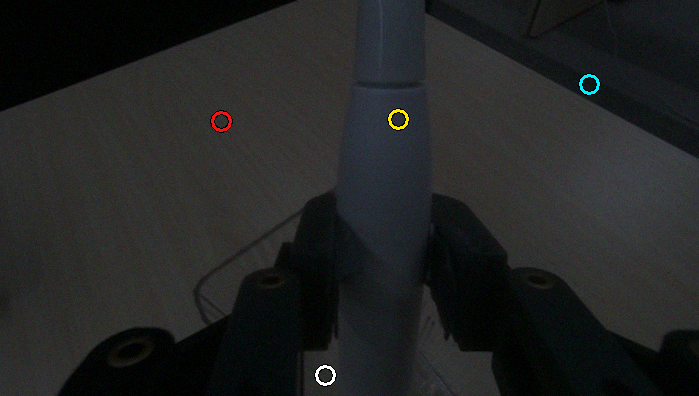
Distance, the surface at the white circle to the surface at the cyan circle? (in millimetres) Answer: 1517mm
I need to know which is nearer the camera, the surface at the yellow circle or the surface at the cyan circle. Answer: The surface at the yellow circle
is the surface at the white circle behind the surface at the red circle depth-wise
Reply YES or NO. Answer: NO
